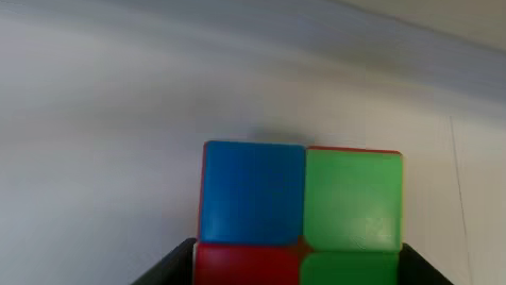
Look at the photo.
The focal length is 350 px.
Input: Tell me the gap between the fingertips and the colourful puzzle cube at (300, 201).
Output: 1.7 cm.
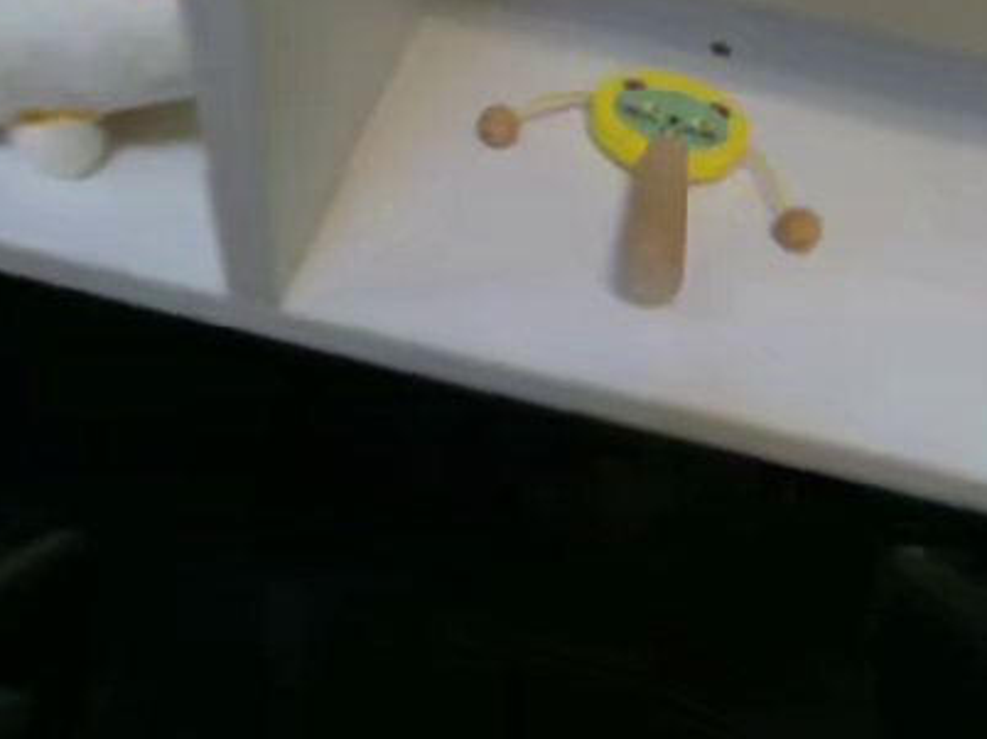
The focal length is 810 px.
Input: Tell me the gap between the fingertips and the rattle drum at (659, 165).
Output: 16.2 cm.
